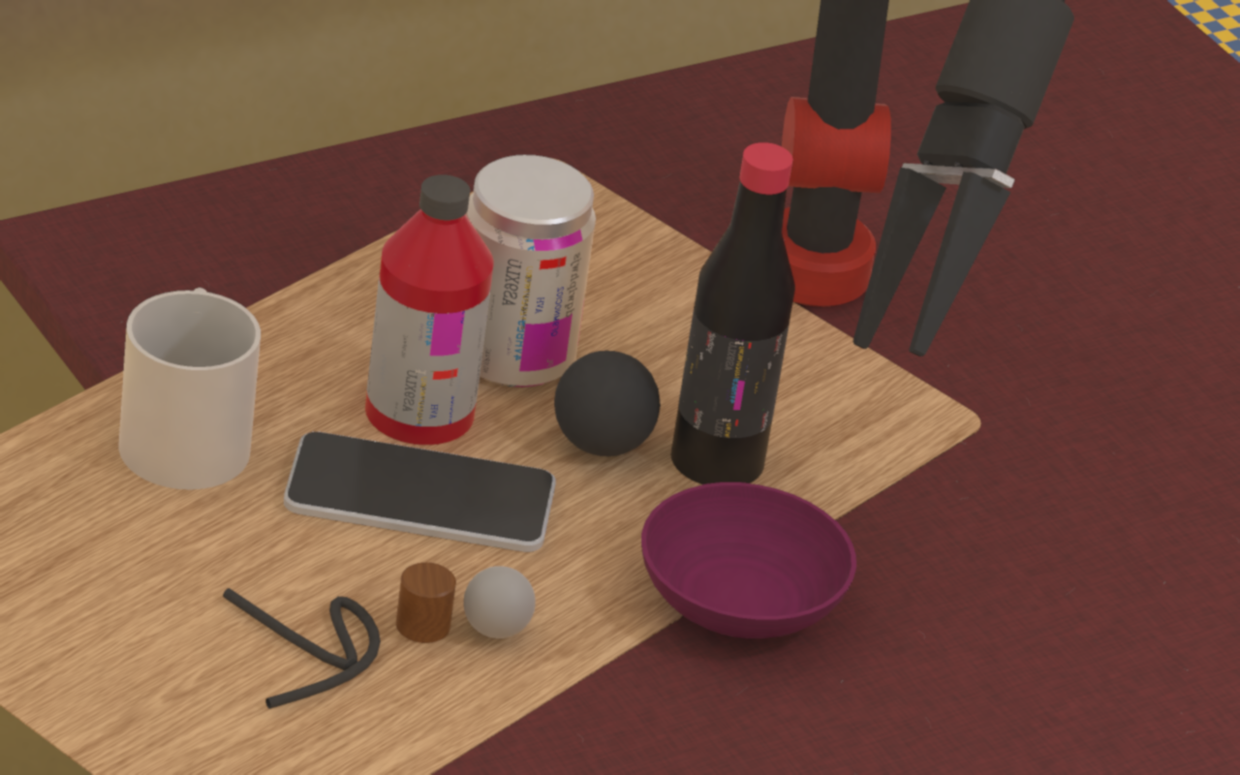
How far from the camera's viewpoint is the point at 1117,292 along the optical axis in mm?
3084

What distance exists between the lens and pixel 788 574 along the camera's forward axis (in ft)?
9.14

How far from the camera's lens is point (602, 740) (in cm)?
265.1

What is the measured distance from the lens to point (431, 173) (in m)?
3.10

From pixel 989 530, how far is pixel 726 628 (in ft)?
0.77

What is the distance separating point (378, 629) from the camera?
8.853 ft

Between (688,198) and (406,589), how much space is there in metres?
0.53

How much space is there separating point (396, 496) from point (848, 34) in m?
0.43

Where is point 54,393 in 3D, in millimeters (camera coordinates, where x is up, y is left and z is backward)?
(-5, 411, -3310)

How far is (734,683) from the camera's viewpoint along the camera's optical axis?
8.881ft

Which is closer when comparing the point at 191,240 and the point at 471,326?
the point at 471,326

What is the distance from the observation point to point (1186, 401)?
9.817 feet

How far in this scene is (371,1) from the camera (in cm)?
325.1

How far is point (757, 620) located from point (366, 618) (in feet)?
0.76

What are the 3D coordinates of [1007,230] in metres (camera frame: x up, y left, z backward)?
(0.108, -0.266, -3.129)

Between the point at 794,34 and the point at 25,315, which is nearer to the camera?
the point at 25,315

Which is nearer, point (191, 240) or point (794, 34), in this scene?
point (191, 240)
